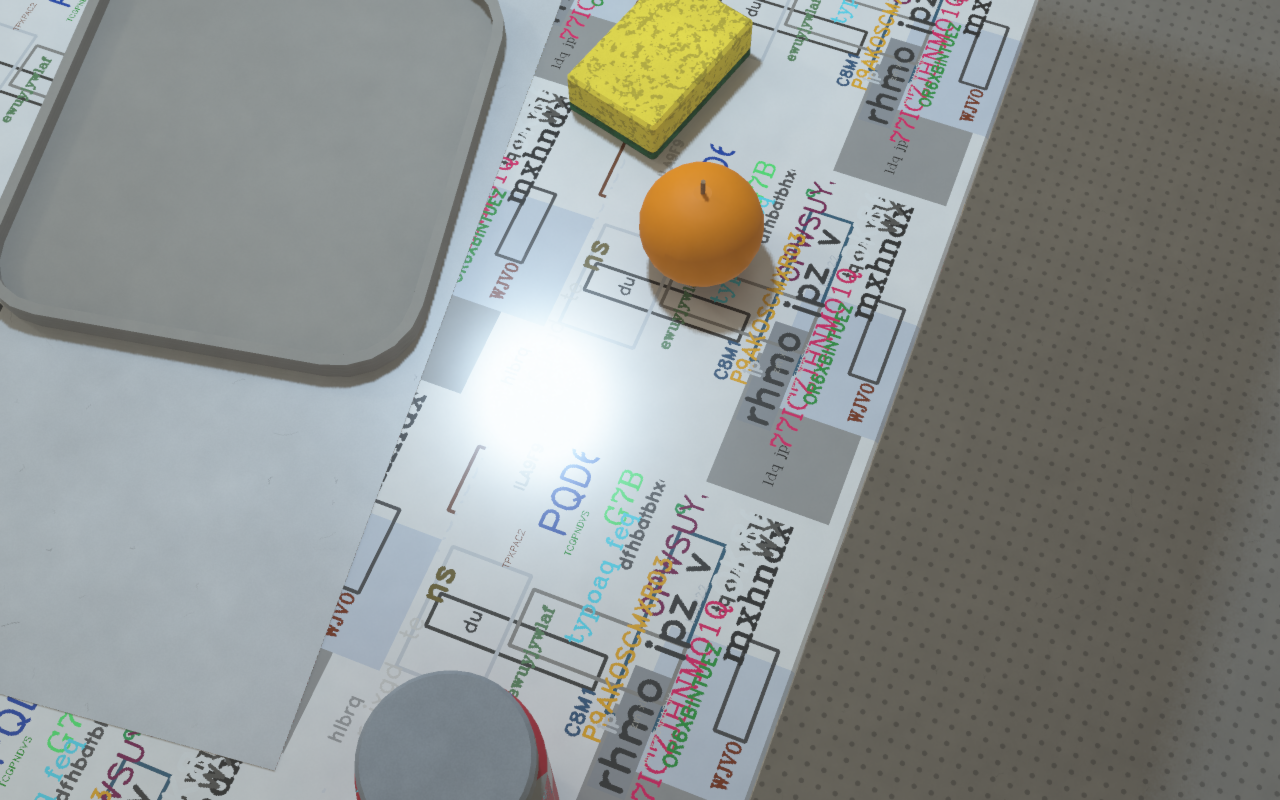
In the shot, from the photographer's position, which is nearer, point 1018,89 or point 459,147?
point 459,147

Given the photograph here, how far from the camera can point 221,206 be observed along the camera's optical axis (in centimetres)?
89.2

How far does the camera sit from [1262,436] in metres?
1.65

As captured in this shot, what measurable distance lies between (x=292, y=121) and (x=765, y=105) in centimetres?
27.4

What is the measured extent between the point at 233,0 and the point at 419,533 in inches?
14.43

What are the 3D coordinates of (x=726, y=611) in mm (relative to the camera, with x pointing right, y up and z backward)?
(43, -105, -789)

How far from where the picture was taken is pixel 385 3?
954mm

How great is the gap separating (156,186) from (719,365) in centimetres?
33.6

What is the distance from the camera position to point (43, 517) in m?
0.81

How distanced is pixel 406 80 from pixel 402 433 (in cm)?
22.6

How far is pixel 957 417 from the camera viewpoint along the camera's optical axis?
1661 mm

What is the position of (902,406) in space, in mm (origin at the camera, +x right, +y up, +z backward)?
(276, -7, -1668)

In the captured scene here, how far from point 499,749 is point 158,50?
52.1cm

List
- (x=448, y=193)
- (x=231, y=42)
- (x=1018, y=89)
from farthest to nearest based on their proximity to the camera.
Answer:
(x=1018, y=89) > (x=231, y=42) > (x=448, y=193)

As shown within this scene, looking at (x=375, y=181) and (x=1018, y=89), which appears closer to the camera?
(x=375, y=181)

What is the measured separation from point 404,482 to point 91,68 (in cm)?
33.2

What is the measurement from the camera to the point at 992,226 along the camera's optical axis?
1.76 metres

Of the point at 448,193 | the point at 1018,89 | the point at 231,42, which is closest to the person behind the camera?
the point at 448,193

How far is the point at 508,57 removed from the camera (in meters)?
0.94

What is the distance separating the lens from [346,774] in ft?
2.48

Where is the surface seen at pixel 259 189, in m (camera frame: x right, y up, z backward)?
(-0.215, 0.119, -0.897)

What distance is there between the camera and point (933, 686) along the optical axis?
5.040ft
